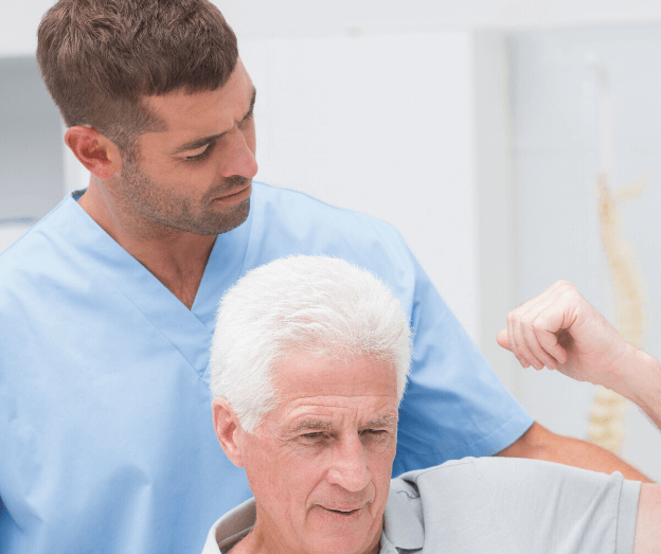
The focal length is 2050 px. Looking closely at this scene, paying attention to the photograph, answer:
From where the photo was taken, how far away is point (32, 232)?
110 inches

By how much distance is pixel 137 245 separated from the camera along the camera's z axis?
2.73m

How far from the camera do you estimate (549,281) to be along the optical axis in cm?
509

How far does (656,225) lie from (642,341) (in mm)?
377

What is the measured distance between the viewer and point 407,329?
2.23 meters

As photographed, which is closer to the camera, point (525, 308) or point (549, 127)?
point (525, 308)

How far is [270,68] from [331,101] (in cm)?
14

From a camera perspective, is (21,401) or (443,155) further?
(443,155)

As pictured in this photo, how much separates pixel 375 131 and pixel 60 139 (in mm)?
1087

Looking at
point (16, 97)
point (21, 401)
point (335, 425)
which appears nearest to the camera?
point (335, 425)

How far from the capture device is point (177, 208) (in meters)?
2.49

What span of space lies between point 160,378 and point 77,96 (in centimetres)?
39

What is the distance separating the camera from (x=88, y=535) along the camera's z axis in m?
2.62

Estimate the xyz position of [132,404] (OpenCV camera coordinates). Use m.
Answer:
(-0.25, 0.16, 2.63)

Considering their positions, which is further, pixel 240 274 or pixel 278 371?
pixel 240 274

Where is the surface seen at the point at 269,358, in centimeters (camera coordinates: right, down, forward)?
(-6, 8, 210)

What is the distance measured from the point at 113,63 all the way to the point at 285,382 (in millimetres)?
500

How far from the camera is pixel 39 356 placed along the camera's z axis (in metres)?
2.63

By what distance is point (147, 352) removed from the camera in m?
2.69

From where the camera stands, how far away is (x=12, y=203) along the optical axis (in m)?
5.06

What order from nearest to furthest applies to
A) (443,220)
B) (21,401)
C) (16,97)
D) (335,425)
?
(335,425)
(21,401)
(443,220)
(16,97)

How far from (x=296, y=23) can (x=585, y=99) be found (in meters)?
0.75

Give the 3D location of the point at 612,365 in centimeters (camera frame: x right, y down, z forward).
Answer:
(32, 10, 229)
